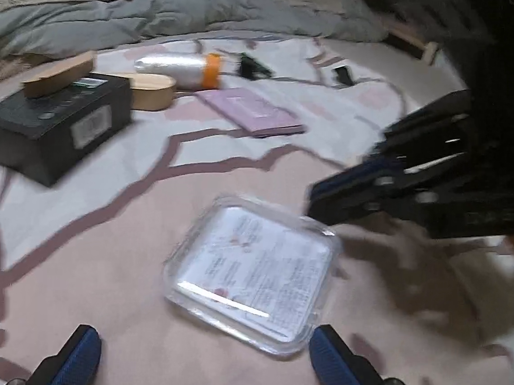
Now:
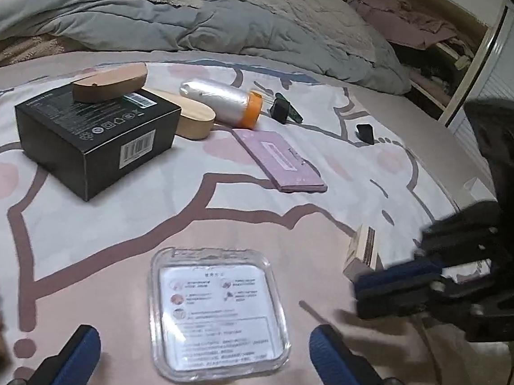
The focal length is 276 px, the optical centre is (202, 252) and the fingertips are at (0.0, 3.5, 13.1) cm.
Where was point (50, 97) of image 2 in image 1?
[6, 102]
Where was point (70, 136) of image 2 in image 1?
[20, 127]
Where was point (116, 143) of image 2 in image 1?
[66, 124]
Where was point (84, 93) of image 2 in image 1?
[33, 88]
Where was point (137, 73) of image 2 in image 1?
[83, 59]
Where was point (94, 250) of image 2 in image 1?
[56, 229]
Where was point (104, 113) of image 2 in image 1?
[55, 101]
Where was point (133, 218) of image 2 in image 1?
[93, 191]
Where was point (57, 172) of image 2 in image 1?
[24, 169]
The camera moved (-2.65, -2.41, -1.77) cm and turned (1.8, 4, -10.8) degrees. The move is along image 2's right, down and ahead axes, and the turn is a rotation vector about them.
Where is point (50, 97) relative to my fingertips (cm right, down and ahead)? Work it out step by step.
Same point in image 1: (6, 102)
Lens distortion: too large to triangulate
Estimated depth ≈ 17.0 cm
Right of the camera ≈ -12.1 cm
Down from the camera ≈ -12.4 cm
From the fingertips = (right, down, depth) - fingertips = (-12.1, -12.4, 17.0) - (0.0, 3.5, 13.1) = (-12.1, -15.9, 3.9) cm
If I closed now, would that point be between the fingertips? no
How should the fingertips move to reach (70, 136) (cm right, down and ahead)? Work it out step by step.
Same point in image 1: (20, 127)
Lens distortion: too large to triangulate
Estimated depth ≈ 15.1 cm
Right of the camera ≈ -8.4 cm
Down from the camera ≈ -7.5 cm
From the fingertips = (right, down, depth) - fingertips = (-8.4, -7.5, 15.1) - (0.0, 3.5, 13.1) = (-8.4, -11.0, 2.0) cm
If I closed now, would that point be between the fingertips? no
